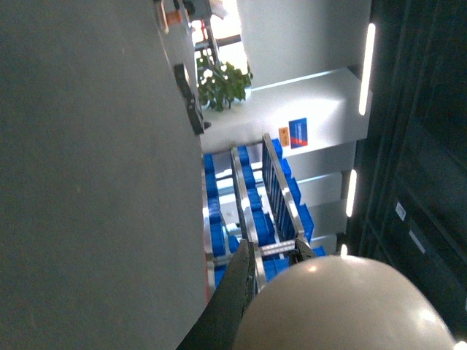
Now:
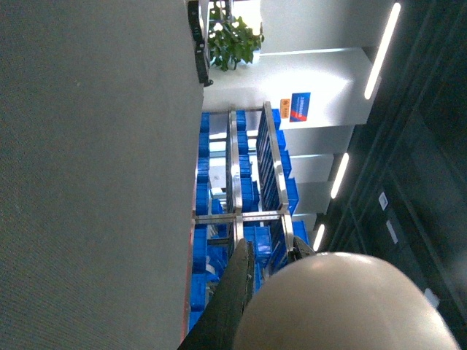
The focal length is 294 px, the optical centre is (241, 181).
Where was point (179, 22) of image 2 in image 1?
[167, 89]
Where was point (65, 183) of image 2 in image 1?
[75, 285]
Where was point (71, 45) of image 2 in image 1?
[68, 157]
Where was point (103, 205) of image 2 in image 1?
[113, 293]
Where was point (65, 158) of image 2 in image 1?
[73, 262]
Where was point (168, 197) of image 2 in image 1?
[179, 259]
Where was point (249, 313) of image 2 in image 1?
on the gripper
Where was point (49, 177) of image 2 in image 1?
[60, 285]
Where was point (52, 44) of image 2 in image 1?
[52, 163]
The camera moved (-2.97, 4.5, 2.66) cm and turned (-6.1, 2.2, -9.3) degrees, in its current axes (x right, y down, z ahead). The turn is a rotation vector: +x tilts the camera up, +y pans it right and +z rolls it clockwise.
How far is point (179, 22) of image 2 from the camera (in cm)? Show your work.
Same point in image 1: (167, 89)
Lens distortion: small
Corrected for the turn = (167, 89) rotated by (6.1, -2.2, 9.3) degrees = (171, 40)
Shift in y = 40 - 22 = 18 px
Pixels from centre = 40 - 181 = -141 px
Depth = (focal length * move down - pixels from centre * move ahead) / shift = (294 * 4.5 - (-141) * 2.66) / 18 = (1323 - (-375.06)) / 18 = 1698.06 / 18 = 94.3 cm
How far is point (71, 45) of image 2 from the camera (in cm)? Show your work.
Same point in image 1: (68, 157)
Lens distortion: small
Corrected for the turn = (68, 157) rotated by (6.1, -2.2, 9.3) degrees = (58, 94)
Shift in y = 94 - 45 = 49 px
Pixels from centre = 94 - 181 = -87 px
Depth = (focal length * move down - pixels from centre * move ahead) / shift = (294 * 4.5 - (-87) * 2.66) / 49 = (1323 - (-231.42)) / 49 = 1554.42 / 49 = 31.7 cm
